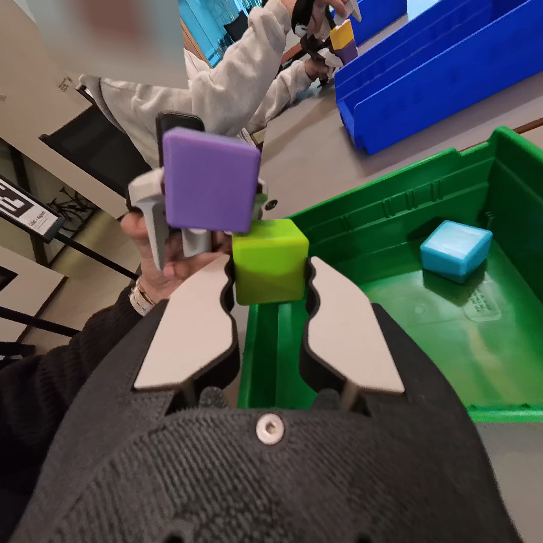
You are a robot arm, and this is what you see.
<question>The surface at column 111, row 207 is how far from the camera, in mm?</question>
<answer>~4221 millimeters</answer>
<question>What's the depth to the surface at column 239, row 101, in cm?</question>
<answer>~58.5 centimeters</answer>
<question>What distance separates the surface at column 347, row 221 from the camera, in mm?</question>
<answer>~275 millimeters</answer>
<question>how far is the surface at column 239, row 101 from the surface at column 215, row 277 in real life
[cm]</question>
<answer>~65.2 centimeters</answer>
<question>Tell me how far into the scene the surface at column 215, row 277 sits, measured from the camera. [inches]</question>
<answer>~4.2 inches</answer>
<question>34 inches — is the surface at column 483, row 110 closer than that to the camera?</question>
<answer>yes</answer>
